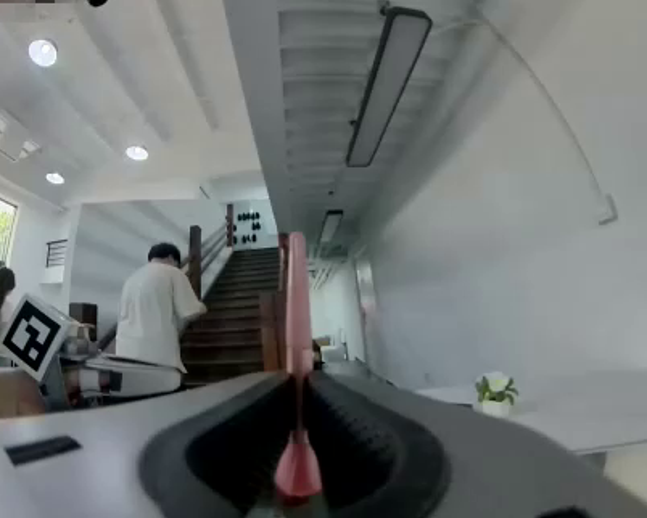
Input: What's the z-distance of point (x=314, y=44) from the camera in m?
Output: 1.14
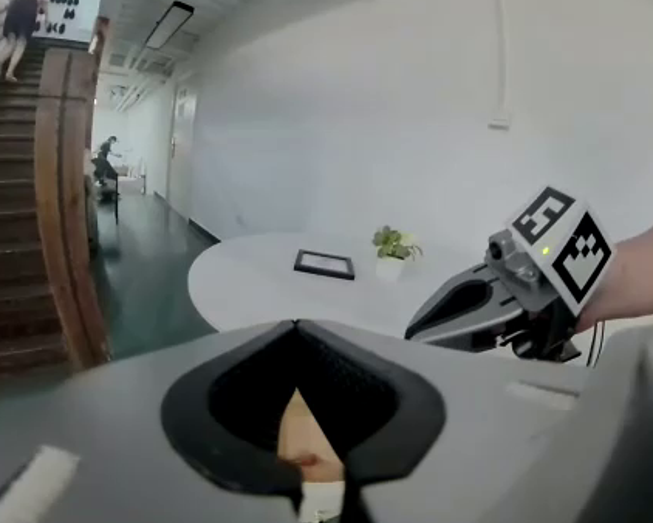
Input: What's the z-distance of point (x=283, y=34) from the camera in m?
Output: 1.23
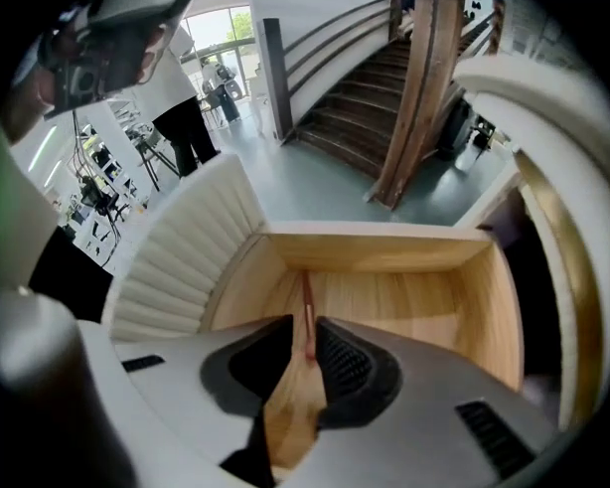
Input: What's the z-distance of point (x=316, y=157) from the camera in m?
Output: 1.32
